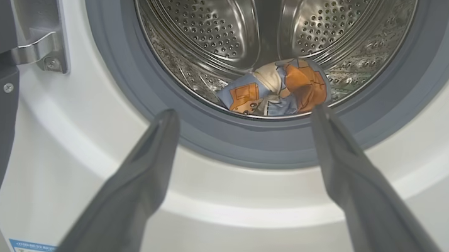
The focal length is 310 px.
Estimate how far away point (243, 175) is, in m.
0.358
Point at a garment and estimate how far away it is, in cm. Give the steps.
Position in the image: (277, 91)
Edge pixels: (220, 99), (328, 80)
Span in the image = √((328 − 220)² + (99 − 80)²) = 110 px
Actual span ≈ 14.8 cm
Distance = focal length × actual span / span in the image = 310 × 14.8 / 110 = 41.7 cm
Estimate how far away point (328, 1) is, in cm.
60.7
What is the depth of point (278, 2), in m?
0.605
